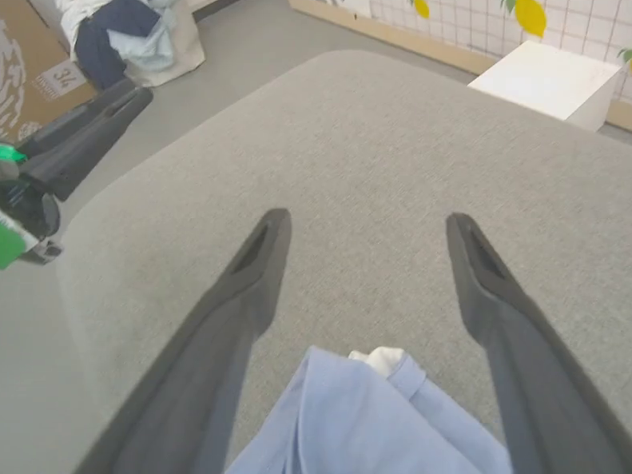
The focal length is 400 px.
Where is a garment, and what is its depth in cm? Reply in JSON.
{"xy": [432, 435], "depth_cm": 21.8}
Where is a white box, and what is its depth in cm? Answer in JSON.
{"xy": [560, 83], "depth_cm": 80.6}
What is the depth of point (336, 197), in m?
0.394
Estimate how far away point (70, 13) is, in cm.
141.4
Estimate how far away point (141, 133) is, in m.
1.369
